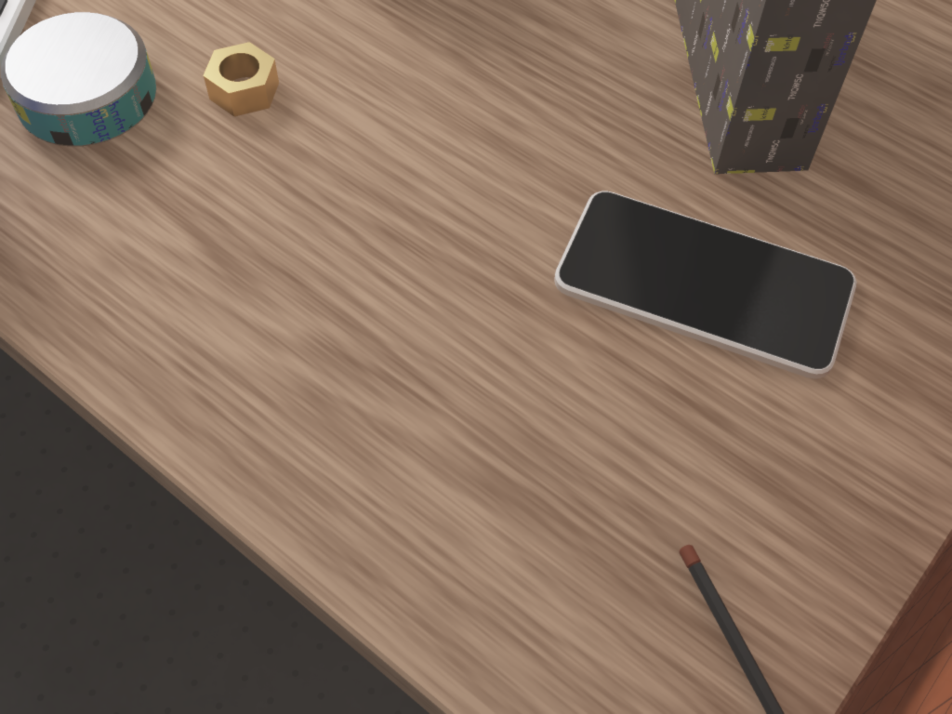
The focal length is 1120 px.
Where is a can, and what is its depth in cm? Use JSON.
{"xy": [79, 79], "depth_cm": 65.3}
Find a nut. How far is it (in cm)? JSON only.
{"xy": [241, 67], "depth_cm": 69.7}
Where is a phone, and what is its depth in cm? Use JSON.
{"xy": [708, 284], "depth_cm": 61.5}
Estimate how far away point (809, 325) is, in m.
0.602
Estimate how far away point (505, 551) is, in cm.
54.0
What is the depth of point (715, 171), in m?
0.665
